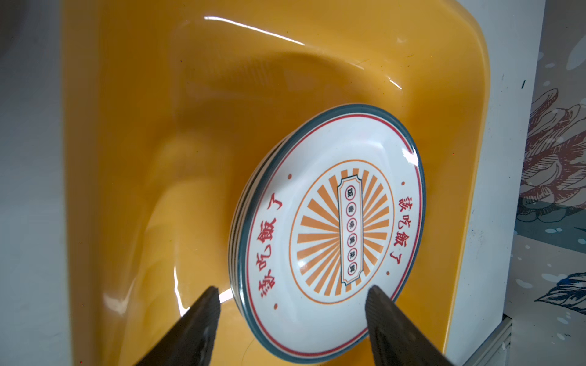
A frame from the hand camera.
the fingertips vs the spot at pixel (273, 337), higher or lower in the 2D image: Higher.
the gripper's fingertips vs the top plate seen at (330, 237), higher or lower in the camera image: Lower.
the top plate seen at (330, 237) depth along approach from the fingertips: 5.9cm.
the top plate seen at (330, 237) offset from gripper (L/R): 2.9cm to the right.
